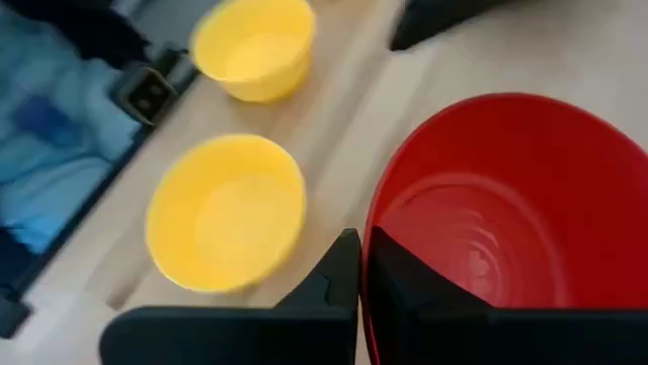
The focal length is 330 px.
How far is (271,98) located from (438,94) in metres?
0.158

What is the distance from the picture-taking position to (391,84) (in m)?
0.315

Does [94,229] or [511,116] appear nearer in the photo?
[511,116]

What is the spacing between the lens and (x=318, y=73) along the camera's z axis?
33.7 centimetres

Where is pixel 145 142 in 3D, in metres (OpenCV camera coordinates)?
(-0.184, -0.044, 0.333)

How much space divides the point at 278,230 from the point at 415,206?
0.477 ft

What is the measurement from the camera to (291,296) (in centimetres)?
6.4

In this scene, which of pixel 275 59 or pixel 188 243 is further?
pixel 275 59

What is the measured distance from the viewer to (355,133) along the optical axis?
29.8 centimetres

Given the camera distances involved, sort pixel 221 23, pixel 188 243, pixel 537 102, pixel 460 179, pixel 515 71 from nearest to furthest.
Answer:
pixel 537 102
pixel 460 179
pixel 188 243
pixel 515 71
pixel 221 23

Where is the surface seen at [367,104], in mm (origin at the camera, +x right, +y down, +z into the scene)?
(39, -76, 309)

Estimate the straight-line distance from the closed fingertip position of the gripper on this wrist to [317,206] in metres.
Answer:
0.164

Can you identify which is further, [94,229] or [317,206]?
[94,229]

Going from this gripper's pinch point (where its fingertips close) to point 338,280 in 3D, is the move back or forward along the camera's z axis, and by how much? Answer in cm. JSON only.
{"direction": "back", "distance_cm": 4.0}

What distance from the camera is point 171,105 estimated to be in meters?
0.341

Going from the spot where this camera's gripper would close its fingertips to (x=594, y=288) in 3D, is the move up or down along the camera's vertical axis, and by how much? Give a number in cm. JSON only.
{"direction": "down", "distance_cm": 2.4}

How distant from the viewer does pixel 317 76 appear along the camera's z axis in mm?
336

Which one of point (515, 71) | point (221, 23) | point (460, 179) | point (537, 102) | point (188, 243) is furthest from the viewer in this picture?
point (221, 23)

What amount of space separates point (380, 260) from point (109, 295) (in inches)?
11.04

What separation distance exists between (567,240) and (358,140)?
0.182 m

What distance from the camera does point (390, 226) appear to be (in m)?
0.136

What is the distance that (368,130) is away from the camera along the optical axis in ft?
0.974

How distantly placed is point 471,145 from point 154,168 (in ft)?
0.956

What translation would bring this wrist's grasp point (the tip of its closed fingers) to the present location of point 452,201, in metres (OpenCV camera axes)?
(0.045, -0.012, 0.034)

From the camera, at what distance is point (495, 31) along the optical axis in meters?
0.322

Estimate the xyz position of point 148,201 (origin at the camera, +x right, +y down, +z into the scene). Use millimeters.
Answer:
(-165, 14, 304)

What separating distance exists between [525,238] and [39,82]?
2.204ft
